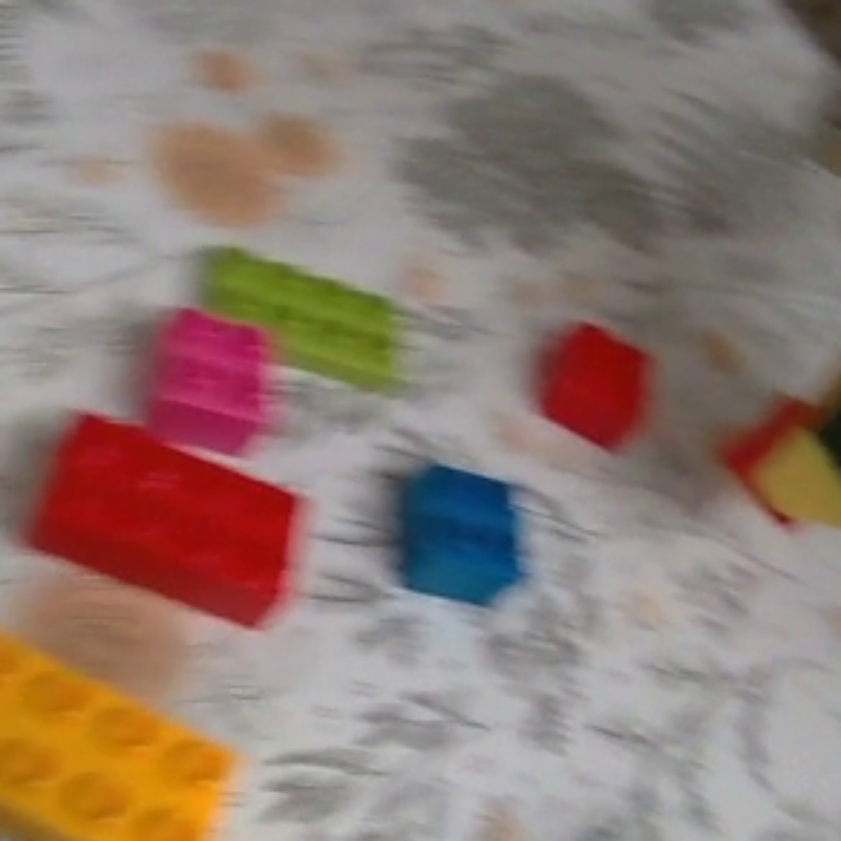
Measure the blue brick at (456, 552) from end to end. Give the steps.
Actual size ≈ 3.6 cm
Opposite edges: (454, 599), (461, 469)
Size in pixels = √((461 - 454)² + (599 - 469)²) = 130 px
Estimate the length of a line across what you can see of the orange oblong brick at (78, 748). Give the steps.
Actual size ≈ 3.3 cm
Opposite edges: (33, 840), (110, 686)
Size in pixels = √((110 - 33)² + (840 - 686)²) = 172 px
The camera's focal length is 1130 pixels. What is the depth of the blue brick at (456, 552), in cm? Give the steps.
Depth = focal length · actual size / size in pixels = 1130 · 3.6 / 130 = 31.3 cm
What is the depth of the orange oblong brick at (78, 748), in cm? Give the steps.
Depth = focal length · actual size / size in pixels = 1130 · 3.3 / 172 = 21.7 cm
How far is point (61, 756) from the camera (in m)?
0.224
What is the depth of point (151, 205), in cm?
35.1
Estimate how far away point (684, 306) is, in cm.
45.4
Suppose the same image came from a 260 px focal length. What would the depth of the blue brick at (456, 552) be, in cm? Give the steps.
Depth = focal length · actual size / size in pixels = 260 · 3.6 / 130 = 7.2 cm
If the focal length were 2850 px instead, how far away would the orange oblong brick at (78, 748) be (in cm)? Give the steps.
Depth = focal length · actual size / size in pixels = 2850 · 3.3 / 172 = 54.7 cm
